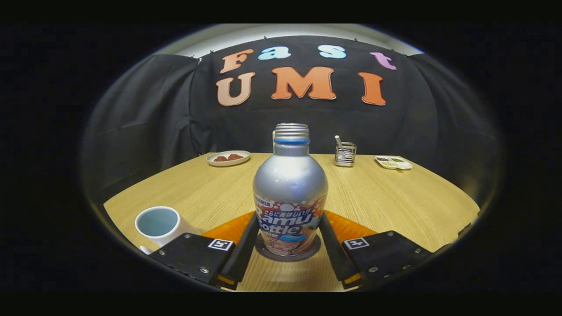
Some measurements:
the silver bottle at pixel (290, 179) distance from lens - 102 millimetres
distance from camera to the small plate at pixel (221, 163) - 589 millimetres
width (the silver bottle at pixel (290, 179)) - 62 millimetres
